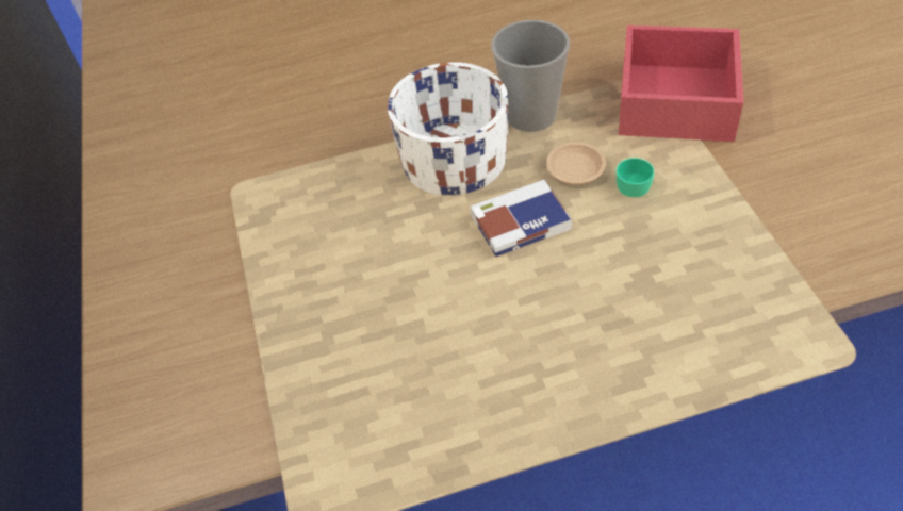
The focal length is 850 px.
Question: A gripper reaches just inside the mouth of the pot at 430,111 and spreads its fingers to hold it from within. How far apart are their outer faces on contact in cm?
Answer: 10.4 centimeters

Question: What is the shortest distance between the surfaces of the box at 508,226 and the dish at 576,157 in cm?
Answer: 1.3 centimeters

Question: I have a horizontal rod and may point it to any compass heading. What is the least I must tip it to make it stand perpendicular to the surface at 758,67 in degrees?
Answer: 90 degrees

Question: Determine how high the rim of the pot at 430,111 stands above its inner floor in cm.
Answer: 7.2 centimeters

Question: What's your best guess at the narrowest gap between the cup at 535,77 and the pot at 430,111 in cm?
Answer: 0.8 centimeters

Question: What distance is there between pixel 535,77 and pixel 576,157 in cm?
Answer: 9.1 centimeters

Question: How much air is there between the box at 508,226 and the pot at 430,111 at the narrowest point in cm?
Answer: 2.7 centimeters

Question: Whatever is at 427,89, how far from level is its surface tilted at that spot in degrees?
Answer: 88 degrees

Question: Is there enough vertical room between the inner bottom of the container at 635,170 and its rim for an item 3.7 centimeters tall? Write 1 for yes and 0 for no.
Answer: 0

